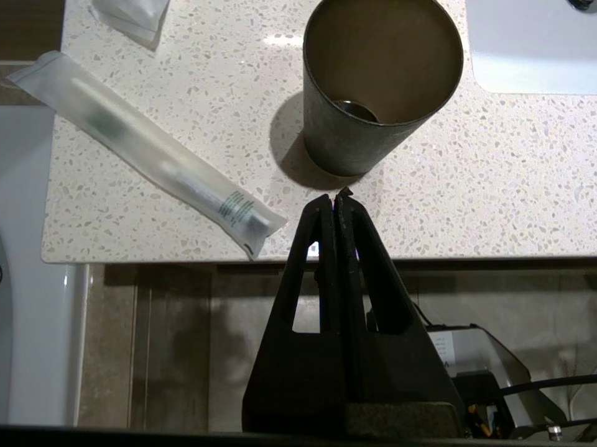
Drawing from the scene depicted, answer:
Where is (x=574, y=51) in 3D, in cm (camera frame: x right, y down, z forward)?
(33.7, -21.0, 48.9)

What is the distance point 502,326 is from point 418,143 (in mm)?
1141

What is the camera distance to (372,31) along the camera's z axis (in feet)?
0.73

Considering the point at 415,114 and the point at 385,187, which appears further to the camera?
the point at 385,187

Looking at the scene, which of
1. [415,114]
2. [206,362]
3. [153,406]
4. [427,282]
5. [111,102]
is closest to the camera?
[415,114]

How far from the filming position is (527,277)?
1.25 m

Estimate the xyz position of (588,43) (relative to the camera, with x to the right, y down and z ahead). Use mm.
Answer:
(357, -221, 493)

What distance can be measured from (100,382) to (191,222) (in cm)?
34.9

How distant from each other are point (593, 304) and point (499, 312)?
304 millimetres

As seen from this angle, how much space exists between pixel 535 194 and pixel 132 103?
0.999 ft

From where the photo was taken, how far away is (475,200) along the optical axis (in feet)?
0.97

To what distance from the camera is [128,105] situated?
28.7cm

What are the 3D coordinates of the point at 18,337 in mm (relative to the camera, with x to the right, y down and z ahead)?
(-335, 137, 478)

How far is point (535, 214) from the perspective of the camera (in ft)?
0.97

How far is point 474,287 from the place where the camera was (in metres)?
1.25

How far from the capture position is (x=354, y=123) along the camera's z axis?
18.5 cm

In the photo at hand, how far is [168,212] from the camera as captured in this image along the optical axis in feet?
0.93

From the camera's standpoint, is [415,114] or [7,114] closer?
[415,114]

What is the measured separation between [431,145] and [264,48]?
14.6 centimetres

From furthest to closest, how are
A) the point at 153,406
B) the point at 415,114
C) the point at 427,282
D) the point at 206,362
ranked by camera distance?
the point at 427,282
the point at 206,362
the point at 153,406
the point at 415,114

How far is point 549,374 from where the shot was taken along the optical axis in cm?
120.2

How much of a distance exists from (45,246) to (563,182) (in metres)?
0.38

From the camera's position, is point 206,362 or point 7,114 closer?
point 7,114
